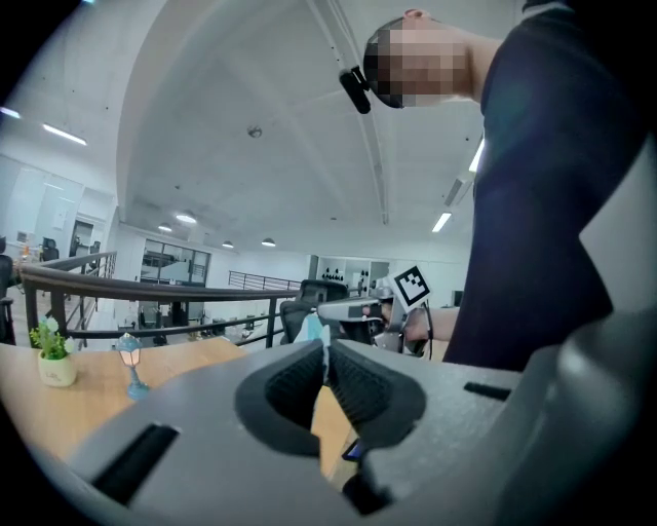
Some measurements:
As far as I can tell, point <232, 286> is 557 cm from the camera.
Point <458, 259> and point <196, 197> sit about 857 cm from each other.
Between point <279, 195> and point <427, 234>, the object deeper in the scene is point <427, 234>.
Seen from the camera, point <458, 259> lies at a depth of 431 cm.
Going straight from point <279, 195> to point <427, 234> covers 491 cm.
